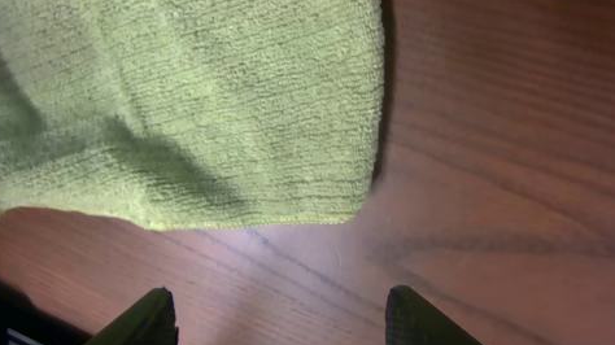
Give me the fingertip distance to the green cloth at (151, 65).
16 cm.
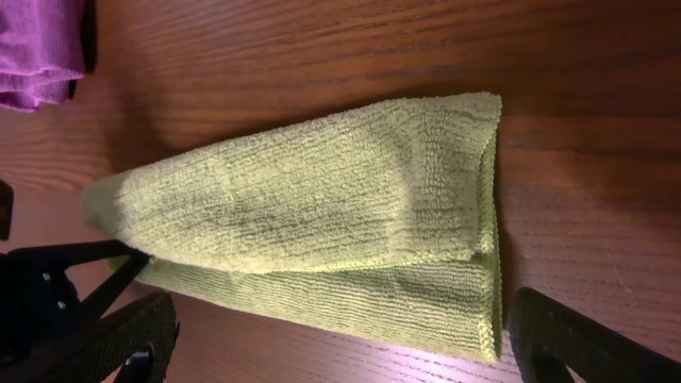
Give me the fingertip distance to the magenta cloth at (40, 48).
37 cm.
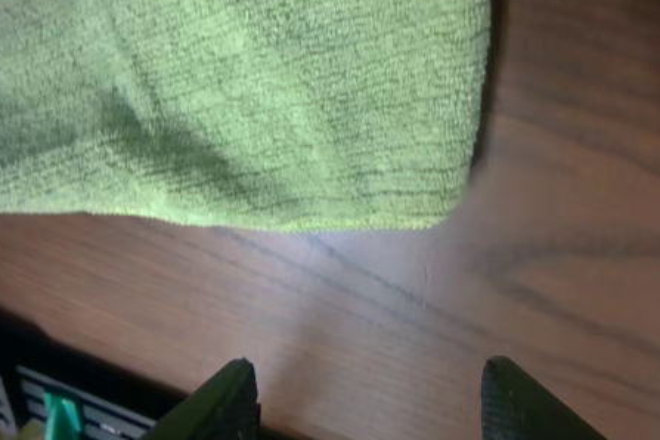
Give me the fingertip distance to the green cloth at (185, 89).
14 cm.
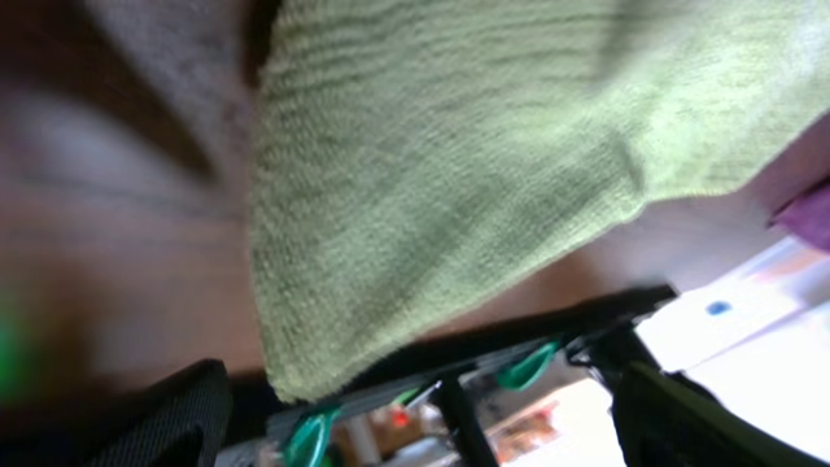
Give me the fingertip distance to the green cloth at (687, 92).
15 cm.
